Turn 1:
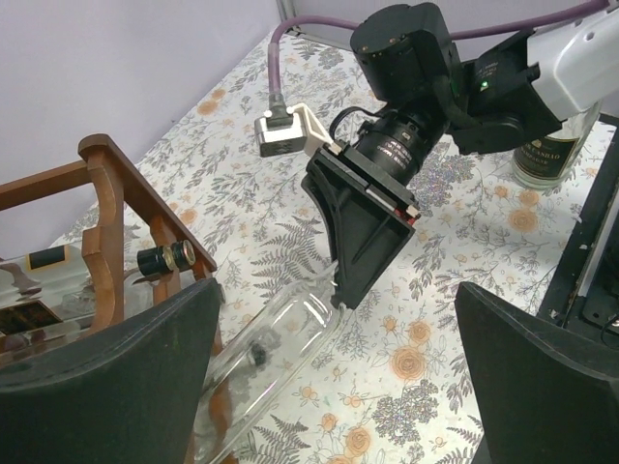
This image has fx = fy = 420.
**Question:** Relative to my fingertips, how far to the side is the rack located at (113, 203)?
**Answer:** 21.3 centimeters to the left

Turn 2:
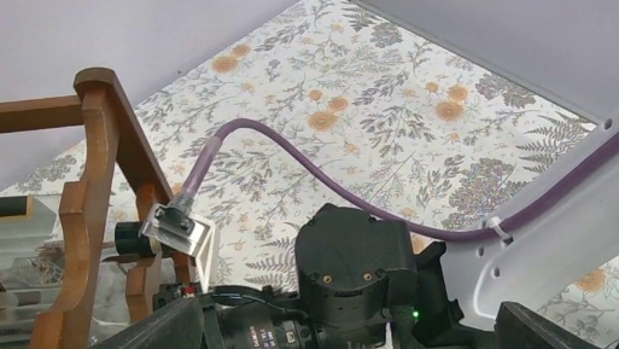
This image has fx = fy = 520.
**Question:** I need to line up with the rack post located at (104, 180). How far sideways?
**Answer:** 18.1 centimeters to the left

